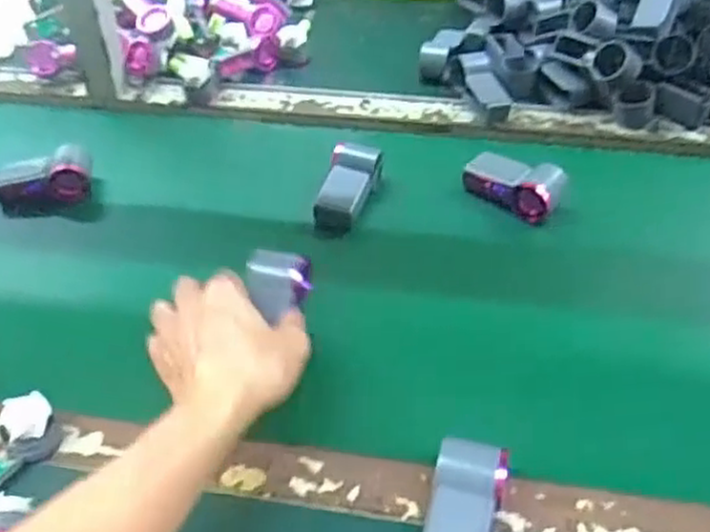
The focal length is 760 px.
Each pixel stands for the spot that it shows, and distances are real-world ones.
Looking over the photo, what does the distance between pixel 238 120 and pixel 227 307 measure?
40.4cm

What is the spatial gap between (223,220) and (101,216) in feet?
0.40

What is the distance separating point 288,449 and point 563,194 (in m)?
0.36

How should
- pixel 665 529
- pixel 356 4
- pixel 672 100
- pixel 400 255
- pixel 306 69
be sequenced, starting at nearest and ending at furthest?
pixel 665 529 → pixel 400 255 → pixel 672 100 → pixel 306 69 → pixel 356 4

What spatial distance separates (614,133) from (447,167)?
0.20 meters

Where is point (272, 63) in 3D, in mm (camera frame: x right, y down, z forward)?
(-97, -239, 889)

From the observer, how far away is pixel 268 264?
0.58 metres

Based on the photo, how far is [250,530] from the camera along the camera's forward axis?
478 mm

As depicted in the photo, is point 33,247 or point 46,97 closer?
point 33,247

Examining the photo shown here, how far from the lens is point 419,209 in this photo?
0.72 metres

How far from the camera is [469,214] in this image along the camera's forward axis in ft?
2.35

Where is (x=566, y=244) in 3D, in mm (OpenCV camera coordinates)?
(193, -20, 701)

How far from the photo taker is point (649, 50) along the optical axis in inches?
32.40

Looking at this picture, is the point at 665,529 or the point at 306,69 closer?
the point at 665,529

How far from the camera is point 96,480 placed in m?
0.37

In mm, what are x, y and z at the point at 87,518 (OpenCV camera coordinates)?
(-126, 119, 352)

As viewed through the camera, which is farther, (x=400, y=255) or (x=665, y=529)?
(x=400, y=255)

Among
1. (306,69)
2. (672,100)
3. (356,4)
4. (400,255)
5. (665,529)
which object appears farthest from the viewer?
(356,4)

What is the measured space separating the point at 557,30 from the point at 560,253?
29.4cm

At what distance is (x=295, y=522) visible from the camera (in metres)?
0.48

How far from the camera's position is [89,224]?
727 mm

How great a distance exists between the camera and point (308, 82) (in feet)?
2.98

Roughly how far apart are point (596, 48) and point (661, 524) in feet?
1.68
